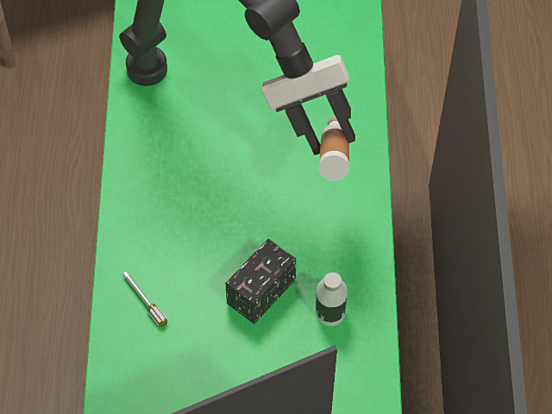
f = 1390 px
What is the distance between the camera and the screwdriver @ [151, 307] (metres)? A rough figure will do. Tell me briefly.

Estimated at 2.5 m.

closer one? pixel [17, 72] / the box @ [260, 280]
Tell me briefly.

The box @ [260, 280], I think.

From the camera's viewpoint, is the bottle @ [334, 152] closer in than pixel [501, 75]? True or false?

true

Is pixel [335, 249] at less than 3 m from the camera? True or false?

true

Is pixel [330, 63] further back in the scene than pixel [144, 53]? True or false?

false

